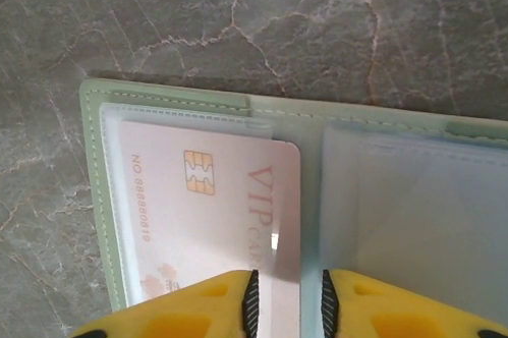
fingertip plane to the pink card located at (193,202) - 0.020 m
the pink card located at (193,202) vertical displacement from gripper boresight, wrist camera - 0.010 m up
